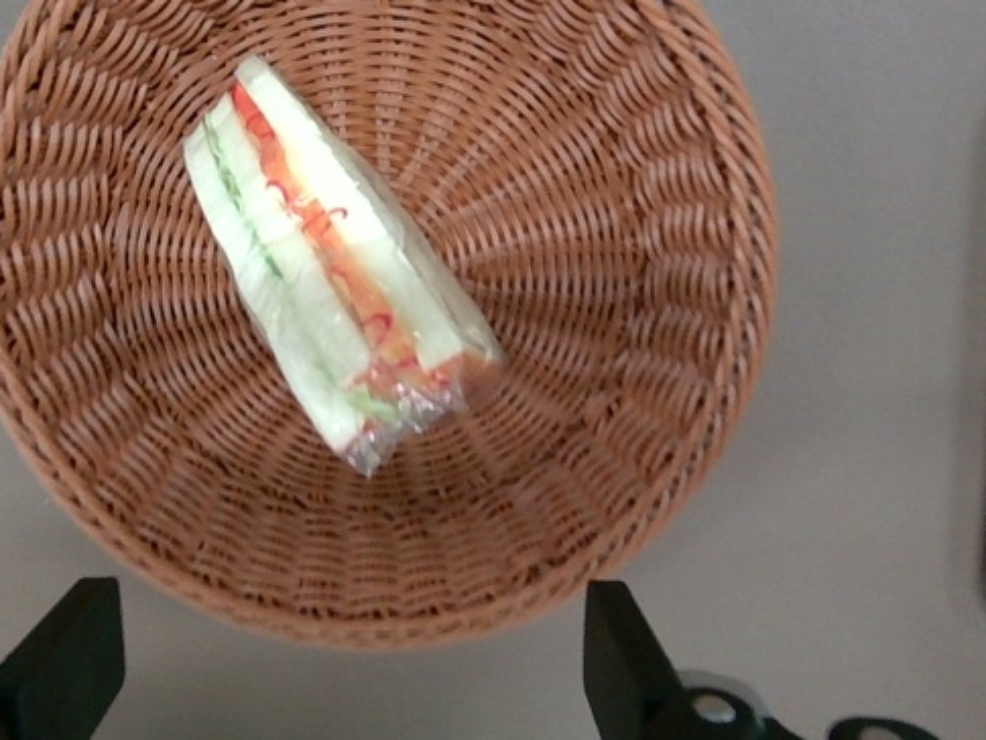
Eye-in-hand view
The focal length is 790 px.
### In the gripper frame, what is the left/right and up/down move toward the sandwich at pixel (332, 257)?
1.3 cm left, 6.4 cm up.

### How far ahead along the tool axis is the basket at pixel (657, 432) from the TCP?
Approximately 14.2 cm.

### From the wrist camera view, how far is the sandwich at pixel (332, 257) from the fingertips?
Approximately 10.5 cm.

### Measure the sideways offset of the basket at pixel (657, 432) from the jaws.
10.6 cm right.

